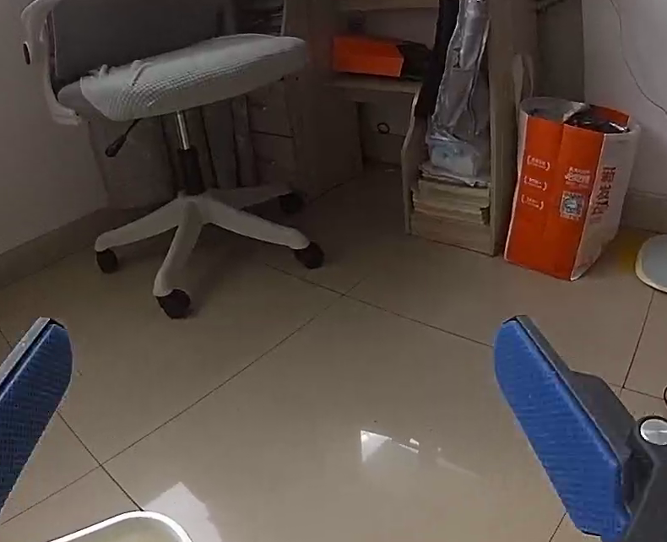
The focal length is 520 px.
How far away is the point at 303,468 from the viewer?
28.18 inches

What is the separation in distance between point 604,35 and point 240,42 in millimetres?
819

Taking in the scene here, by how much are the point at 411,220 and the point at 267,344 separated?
1.590 ft

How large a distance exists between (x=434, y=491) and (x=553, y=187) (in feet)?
1.98

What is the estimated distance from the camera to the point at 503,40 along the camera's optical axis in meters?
0.91

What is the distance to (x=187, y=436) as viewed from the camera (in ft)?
2.55

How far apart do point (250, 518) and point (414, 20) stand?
122.9 cm

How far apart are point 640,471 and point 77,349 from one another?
1064mm

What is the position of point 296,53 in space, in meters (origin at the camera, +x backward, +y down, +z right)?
(-1.007, -0.445, -0.072)

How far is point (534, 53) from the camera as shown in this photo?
104.4 cm

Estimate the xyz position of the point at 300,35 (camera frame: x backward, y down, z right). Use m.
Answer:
(-1.270, -0.616, -0.082)

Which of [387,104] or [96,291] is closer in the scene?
[96,291]

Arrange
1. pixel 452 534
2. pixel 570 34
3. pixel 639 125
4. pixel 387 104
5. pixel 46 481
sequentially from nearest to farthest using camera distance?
pixel 452 534
pixel 46 481
pixel 639 125
pixel 570 34
pixel 387 104

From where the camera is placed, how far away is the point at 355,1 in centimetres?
132.5

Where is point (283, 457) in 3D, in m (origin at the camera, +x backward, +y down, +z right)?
(-0.735, 0.277, -0.068)

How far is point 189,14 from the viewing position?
1.14 meters

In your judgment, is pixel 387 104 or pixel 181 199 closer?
pixel 181 199

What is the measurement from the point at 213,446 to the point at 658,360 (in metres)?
0.74

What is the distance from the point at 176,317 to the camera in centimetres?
104.6

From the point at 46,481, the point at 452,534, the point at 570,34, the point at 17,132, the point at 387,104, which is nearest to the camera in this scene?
the point at 452,534

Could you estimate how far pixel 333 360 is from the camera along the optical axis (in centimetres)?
91.0

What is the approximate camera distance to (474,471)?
2.222 feet

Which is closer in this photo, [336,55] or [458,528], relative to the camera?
[458,528]
